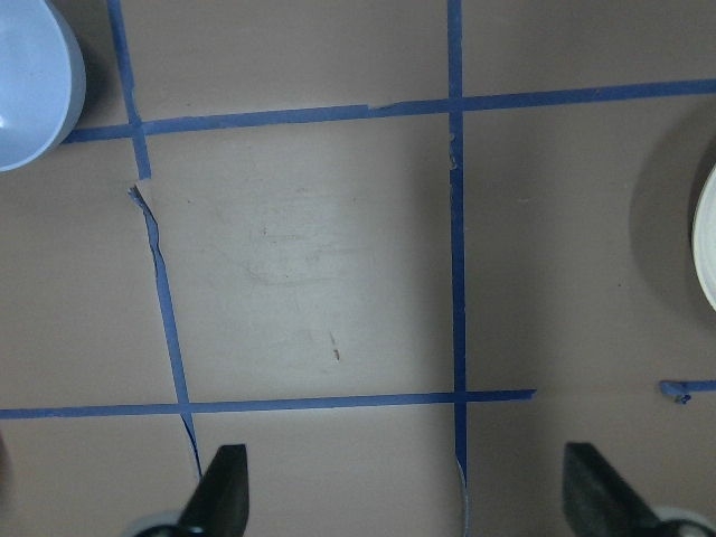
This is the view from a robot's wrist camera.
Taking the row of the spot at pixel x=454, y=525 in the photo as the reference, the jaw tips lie above it.
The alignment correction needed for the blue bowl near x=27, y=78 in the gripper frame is 26.4 cm left and 17.4 cm up.
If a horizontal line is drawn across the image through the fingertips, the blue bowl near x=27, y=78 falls above it.
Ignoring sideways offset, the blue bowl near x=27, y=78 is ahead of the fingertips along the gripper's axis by 24.6 cm.
